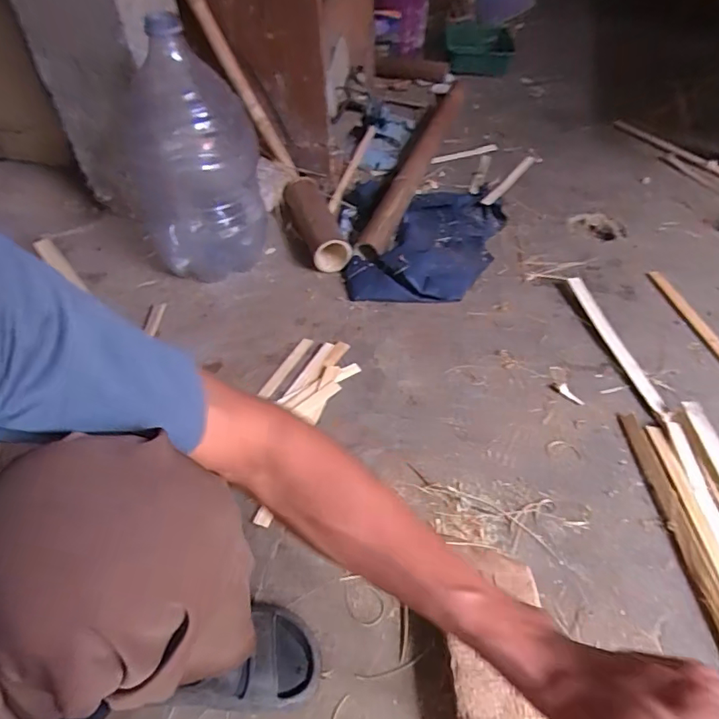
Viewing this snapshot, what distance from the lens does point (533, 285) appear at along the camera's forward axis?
1.09 m

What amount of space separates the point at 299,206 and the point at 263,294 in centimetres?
27.3

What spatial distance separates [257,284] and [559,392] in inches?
25.92

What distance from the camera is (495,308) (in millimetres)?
1033

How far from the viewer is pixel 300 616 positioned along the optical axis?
63.8 centimetres

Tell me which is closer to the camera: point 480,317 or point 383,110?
point 480,317

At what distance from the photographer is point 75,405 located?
249mm

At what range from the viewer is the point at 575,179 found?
1.45m

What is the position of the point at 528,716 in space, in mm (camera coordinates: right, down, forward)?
(177, 374, 526)

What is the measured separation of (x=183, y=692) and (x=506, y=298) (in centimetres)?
86.3

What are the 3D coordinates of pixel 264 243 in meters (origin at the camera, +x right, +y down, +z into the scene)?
(-0.223, -0.271, 1.177)

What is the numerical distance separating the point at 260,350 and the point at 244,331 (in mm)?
76

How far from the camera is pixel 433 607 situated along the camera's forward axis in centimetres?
32.0

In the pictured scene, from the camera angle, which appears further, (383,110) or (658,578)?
(383,110)

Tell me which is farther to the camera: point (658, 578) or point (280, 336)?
point (280, 336)

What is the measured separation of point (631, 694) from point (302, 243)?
3.552 feet

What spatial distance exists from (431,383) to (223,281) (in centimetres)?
52.8

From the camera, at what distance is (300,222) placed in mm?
1188

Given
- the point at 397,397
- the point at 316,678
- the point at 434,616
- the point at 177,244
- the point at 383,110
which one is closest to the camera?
the point at 434,616

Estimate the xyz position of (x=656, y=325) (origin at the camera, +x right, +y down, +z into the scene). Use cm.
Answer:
(58.5, -6.7, 99.0)

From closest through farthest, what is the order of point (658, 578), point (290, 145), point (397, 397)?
point (658, 578) < point (397, 397) < point (290, 145)

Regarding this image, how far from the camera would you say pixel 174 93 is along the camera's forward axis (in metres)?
0.91

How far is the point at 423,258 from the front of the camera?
105.3 cm
